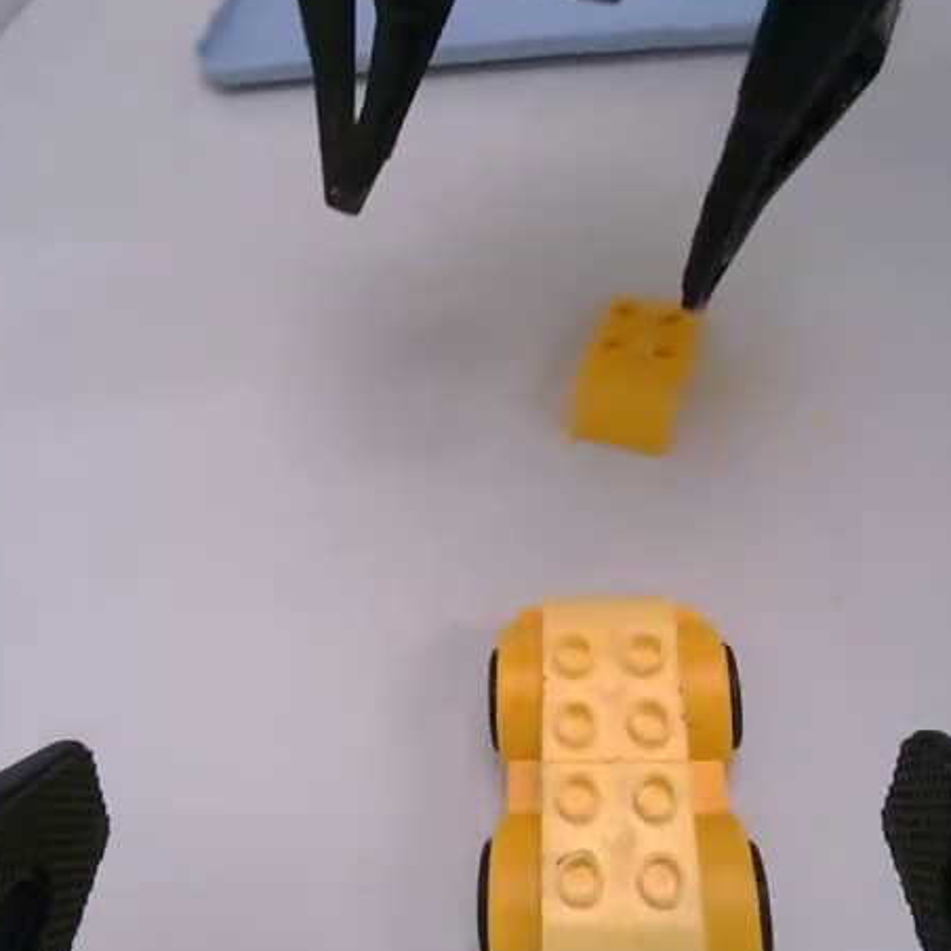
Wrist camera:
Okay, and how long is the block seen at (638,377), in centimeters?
5.1 cm
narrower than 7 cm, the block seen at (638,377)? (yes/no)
yes
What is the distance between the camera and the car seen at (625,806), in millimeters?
172 mm
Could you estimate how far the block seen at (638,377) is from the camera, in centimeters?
26.1 cm
